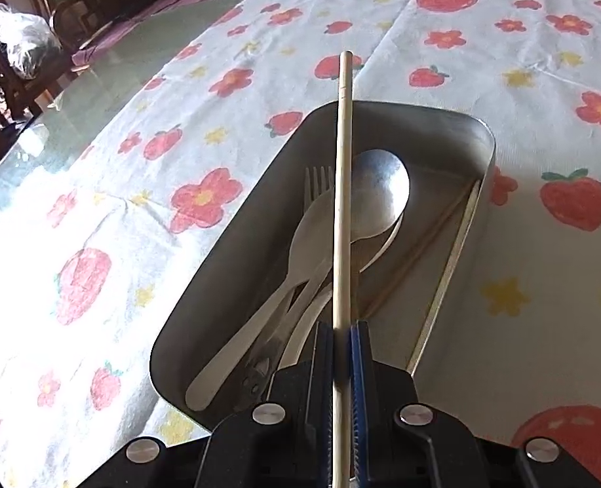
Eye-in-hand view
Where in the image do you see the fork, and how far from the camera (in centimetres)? (318, 188), 26.6 cm
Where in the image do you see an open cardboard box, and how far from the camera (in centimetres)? not visible
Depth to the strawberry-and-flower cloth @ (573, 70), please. 28.4 cm
